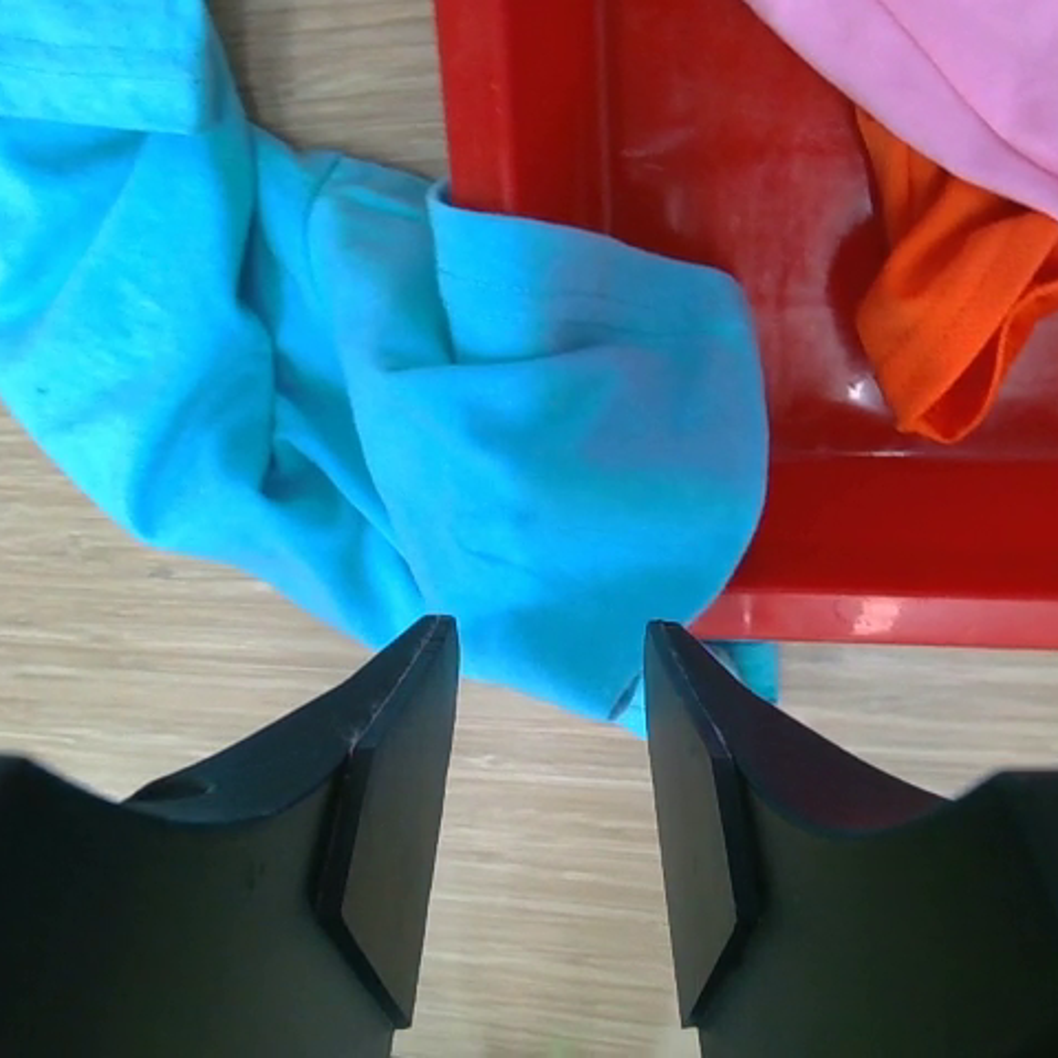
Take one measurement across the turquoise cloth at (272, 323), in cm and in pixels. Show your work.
Actual size ≈ 12.1 cm
Endpoints: (158, 544), (357, 161)
Apparent size = √((357 - 158)² + (544 - 161)²) = 432 px
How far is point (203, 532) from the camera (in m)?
0.243
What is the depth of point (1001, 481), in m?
0.227
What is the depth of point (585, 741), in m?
0.308
